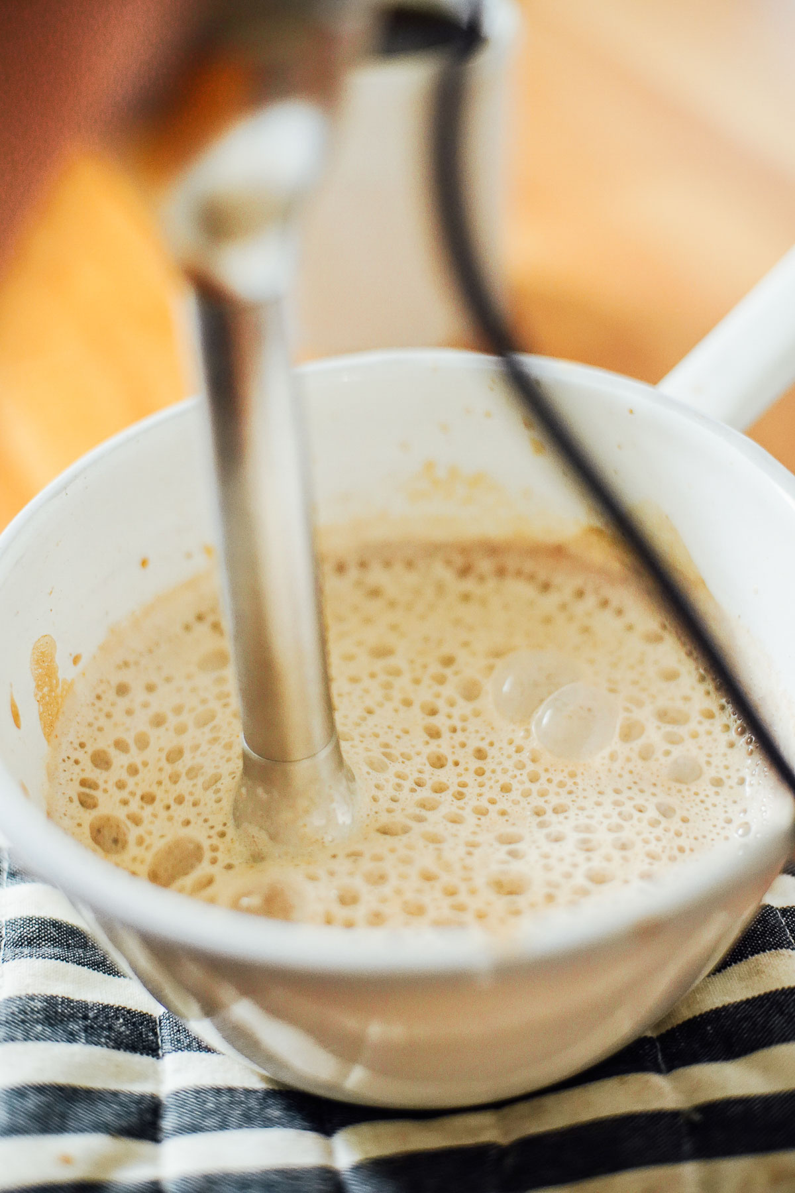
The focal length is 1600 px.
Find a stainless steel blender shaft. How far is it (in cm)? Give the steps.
Location: (273, 576)
Edges: (240, 304), (302, 839)
Apparent size = sqrt((302 - 240)^2 + (839 - 304)^2) = 539 px
Actual size: about 12.5 cm
Distance from the camera = focal length * actual size / apparent size = 1600 * 12.5 / 539 = 37.1 cm
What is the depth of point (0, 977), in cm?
42.9
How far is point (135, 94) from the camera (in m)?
0.271
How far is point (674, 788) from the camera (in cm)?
44.9
